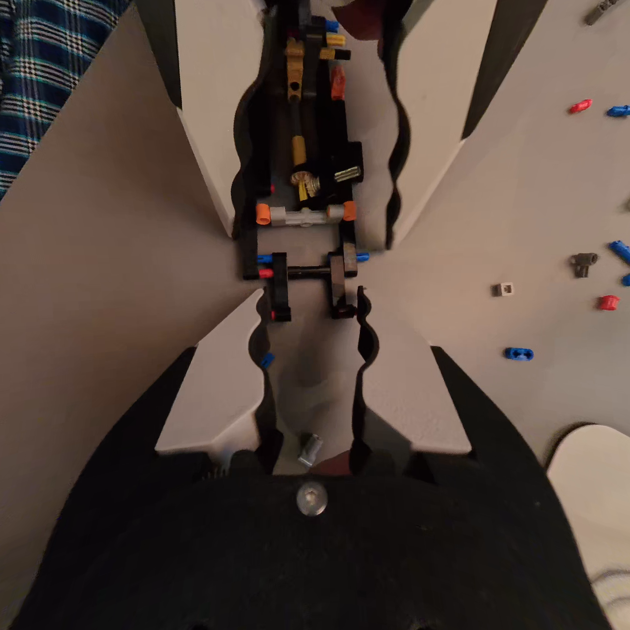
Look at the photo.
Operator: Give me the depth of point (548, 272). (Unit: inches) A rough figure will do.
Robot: Looks like 7 in.
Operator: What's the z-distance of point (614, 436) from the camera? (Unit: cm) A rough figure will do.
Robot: Maybe 17 cm.
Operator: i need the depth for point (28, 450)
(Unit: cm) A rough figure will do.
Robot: Roughly 14 cm.
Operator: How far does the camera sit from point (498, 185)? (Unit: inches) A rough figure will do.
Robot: That's 7 in.
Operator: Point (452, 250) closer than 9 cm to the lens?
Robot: nope
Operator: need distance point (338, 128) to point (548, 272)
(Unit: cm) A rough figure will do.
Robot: About 16 cm, straight-line.
